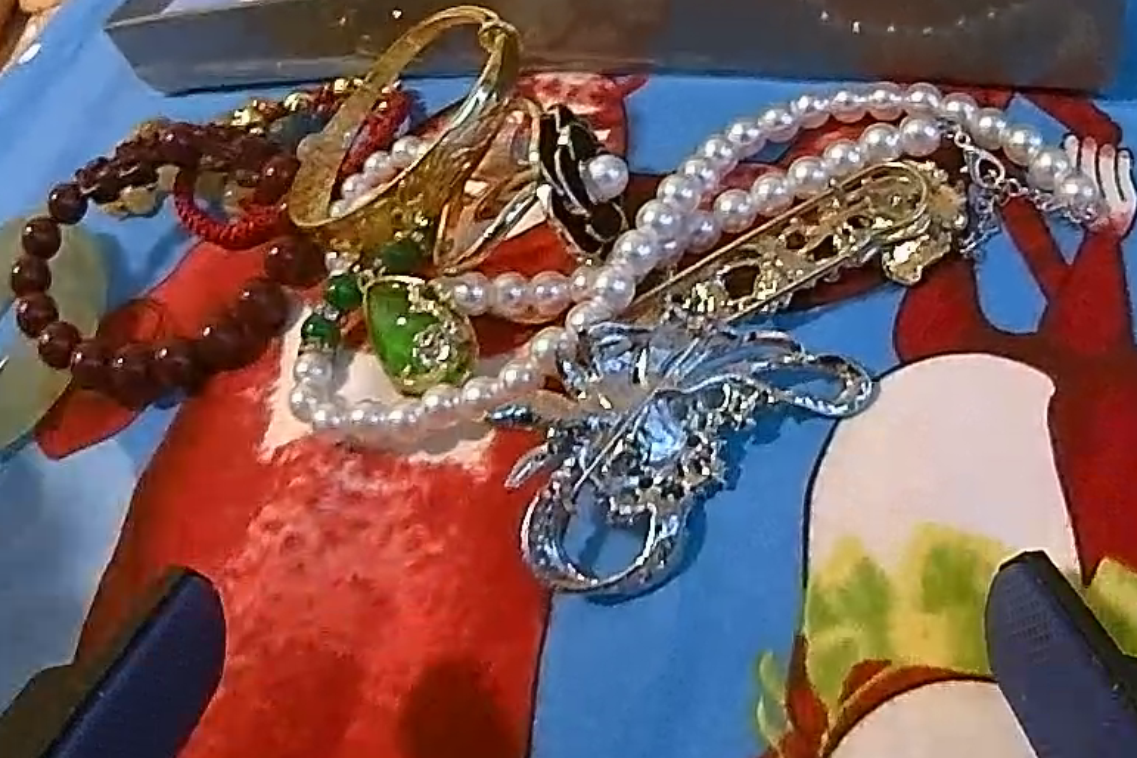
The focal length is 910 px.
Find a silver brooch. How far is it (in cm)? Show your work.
Pixel: (662, 400)
Edge pixels: (524, 543), (773, 330)
Span in the image = √((773 - 524)² + (543 - 330)²) = 328 px
True span ≈ 5.1 cm
Distance from the camera = focal length × true span / span in the image = 910 × 5.1 / 328 = 14.1 cm
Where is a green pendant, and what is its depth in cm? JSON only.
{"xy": [418, 334], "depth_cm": 15.8}
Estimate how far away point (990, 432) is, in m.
0.13
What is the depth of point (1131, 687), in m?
0.07
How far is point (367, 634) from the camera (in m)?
0.14
